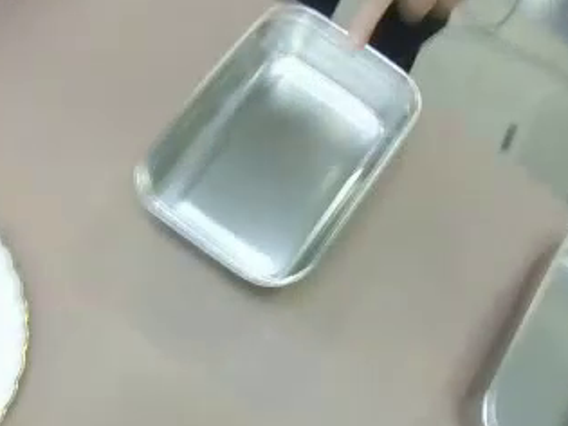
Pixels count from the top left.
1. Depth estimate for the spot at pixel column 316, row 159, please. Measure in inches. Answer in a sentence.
The range from the camera to the spot at pixel column 316, row 159 is 18.9 in.
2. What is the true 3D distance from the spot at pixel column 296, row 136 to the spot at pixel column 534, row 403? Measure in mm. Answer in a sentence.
The Euclidean distance from the spot at pixel column 296, row 136 to the spot at pixel column 534, row 403 measures 269 mm.
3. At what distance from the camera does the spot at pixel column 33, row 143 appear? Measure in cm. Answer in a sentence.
Along the camera's viewing axis, the spot at pixel column 33, row 143 is 44.9 cm out.
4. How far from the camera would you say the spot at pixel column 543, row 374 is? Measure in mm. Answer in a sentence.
The spot at pixel column 543, row 374 lies at roughly 464 mm from the camera.
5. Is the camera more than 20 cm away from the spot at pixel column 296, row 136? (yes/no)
yes
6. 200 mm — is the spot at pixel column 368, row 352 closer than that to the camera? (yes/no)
no
